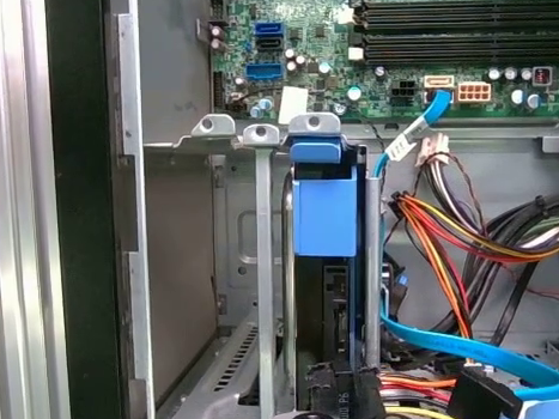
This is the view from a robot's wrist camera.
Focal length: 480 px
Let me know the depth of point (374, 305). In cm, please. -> 17.0 centimetres.
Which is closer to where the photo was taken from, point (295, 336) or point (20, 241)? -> Point (295, 336).
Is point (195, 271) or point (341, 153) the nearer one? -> Point (341, 153).
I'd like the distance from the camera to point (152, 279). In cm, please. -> 21.4 centimetres.
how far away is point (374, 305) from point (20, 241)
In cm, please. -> 28.7 centimetres.
